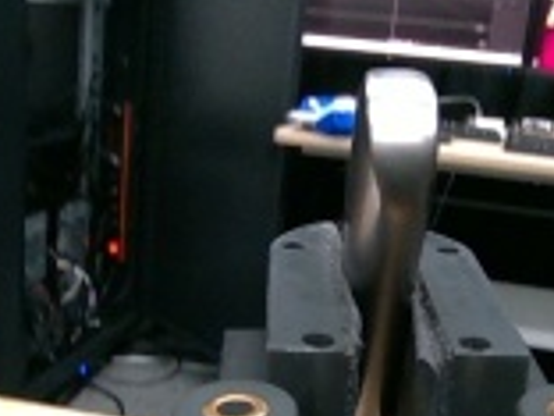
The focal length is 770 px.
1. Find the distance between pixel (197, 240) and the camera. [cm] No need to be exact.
~196 cm
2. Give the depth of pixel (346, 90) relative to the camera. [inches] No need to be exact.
~77 in
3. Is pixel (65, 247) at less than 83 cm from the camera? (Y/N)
N
